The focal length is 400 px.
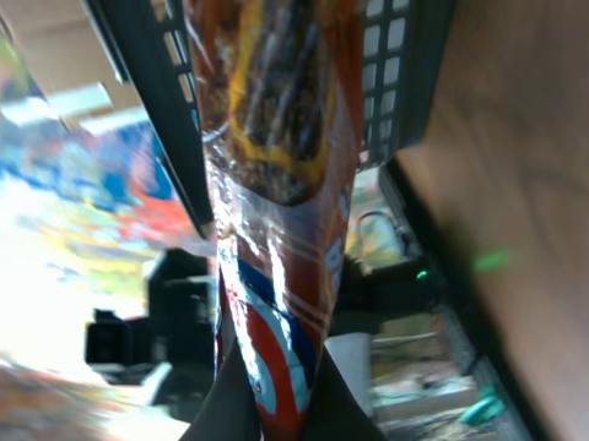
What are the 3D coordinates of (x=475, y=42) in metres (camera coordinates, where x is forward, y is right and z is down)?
(0.321, 0.142, -0.141)

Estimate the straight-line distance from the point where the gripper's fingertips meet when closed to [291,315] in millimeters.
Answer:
40

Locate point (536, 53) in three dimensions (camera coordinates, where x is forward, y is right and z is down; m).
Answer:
(0.259, 0.152, -0.106)

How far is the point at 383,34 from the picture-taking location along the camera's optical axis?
33.8 centimetres

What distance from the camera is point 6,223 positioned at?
43.00 inches

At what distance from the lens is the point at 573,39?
9.04 inches

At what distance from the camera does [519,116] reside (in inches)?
11.41

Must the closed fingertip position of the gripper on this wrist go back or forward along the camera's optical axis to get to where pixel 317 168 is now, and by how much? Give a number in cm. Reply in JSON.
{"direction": "back", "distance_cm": 3.7}

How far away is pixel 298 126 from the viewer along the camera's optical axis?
0.183ft

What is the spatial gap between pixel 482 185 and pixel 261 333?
1.131ft

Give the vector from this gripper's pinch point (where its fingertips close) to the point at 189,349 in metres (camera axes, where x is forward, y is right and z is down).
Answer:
(0.297, -0.099, 0.095)

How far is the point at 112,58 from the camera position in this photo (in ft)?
0.900

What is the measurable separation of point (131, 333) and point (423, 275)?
338mm

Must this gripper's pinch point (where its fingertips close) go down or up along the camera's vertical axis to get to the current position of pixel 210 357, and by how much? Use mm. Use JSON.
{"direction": "down", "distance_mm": 100}

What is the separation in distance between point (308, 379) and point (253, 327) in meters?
0.012

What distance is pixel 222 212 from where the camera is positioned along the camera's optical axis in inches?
2.44

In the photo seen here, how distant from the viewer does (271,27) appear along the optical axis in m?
0.053

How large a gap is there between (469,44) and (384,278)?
0.874ft

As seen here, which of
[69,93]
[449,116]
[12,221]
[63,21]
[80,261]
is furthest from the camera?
[80,261]

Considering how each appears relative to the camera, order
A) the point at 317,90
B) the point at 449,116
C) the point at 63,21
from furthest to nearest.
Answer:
the point at 63,21
the point at 449,116
the point at 317,90

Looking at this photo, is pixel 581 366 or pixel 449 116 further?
pixel 449 116

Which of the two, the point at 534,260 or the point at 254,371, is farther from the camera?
the point at 534,260

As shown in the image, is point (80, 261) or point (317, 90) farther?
point (80, 261)

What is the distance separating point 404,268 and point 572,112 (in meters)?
0.286

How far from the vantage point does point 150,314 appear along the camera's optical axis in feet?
1.280

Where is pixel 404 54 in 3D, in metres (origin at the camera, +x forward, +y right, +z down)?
(0.360, 0.097, -0.148)

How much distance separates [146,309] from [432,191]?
0.341 meters
